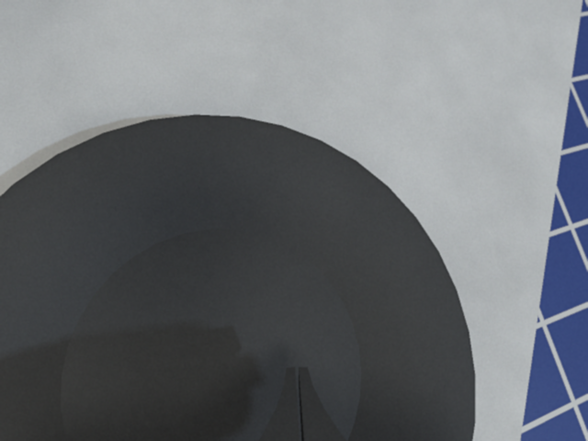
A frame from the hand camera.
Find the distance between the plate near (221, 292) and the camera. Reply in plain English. About 16.6 centimetres from the camera.
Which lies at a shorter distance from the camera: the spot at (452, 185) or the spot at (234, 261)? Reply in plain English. The closer one is the spot at (234, 261).
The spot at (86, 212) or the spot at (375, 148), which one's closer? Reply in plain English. The spot at (86, 212).
